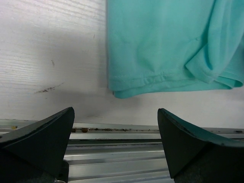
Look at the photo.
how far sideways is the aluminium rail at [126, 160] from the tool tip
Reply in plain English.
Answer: From here, 1.2 cm to the right.
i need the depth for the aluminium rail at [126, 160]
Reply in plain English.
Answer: I'd say 22.3 cm.
